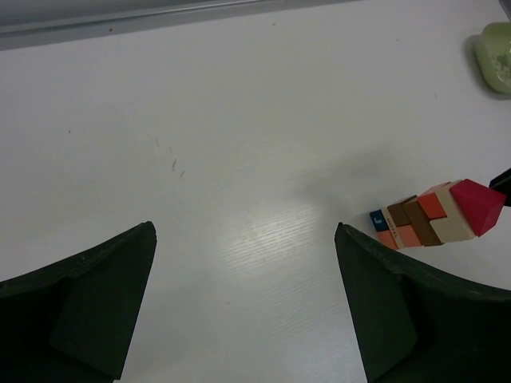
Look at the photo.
would 200 millimeters of forward travel leave the gripper short of the orange block at column 409, row 235
True or false? False.
Please report the left/right offset of the orange block at column 409, row 235 from the gripper. 207 millimeters right, approximately.
If you want to line up with the red block at column 481, row 203, is it a left or a right move? Should be right.
How much does the wrist need to advance for the fingertips to be even with the red block at column 481, row 203? It's 106 millimeters.
